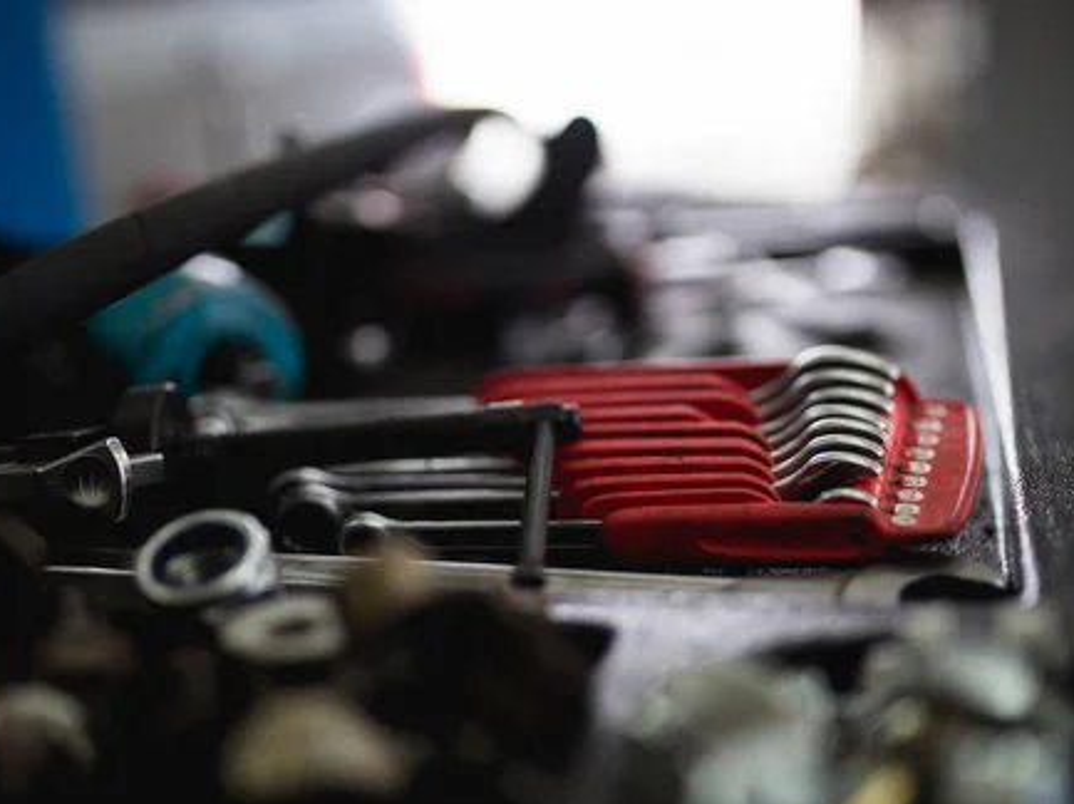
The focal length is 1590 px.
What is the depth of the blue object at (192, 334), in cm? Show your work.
Opposite edges: (87, 322), (300, 334)
Actual size: about 9.9 cm
Size in the image = sqrt((300 - 87)^2 + (334 - 322)^2) = 213 px
Depth = focal length * actual size / size in the image = 1590 * 9.9 / 213 = 73.9 cm
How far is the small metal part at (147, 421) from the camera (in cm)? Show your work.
Opposite edges: (111, 417), (193, 417)
Actual size: about 3.2 cm
Size in the image = 193 - 111 = 82 px
Depth = focal length * actual size / size in the image = 1590 * 3.2 / 82 = 62.0 cm
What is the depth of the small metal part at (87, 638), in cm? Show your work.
Opposite edges: (38, 653), (136, 653)
Actual size: about 2.7 cm
Size in the image = 136 - 38 = 98 px
Depth = focal length * actual size / size in the image = 1590 * 2.7 / 98 = 43.8 cm
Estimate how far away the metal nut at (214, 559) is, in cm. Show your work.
Opposite edges: (132, 569), (272, 547)
Actual size: about 4.4 cm
Size in the image = sqrt((272 - 132)^2 + (569 - 547)^2) = 142 px
Depth = focal length * actual size / size in the image = 1590 * 4.4 / 142 = 49.3 cm
